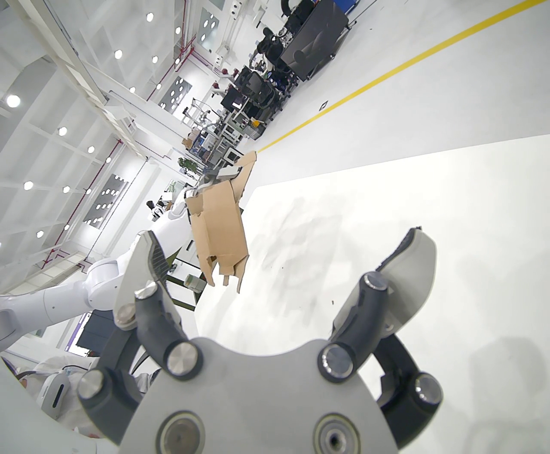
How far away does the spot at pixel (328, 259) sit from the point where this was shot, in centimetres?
Estimated at 36.9cm.
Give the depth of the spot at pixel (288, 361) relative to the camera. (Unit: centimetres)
It's 5.8cm away.
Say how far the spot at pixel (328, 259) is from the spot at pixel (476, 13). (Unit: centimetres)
They're about 189.8cm apart.
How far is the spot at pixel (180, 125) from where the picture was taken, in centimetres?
About 411.7cm.
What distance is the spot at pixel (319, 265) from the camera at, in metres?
It's about 0.378m away.
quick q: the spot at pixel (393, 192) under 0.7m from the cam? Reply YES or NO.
YES
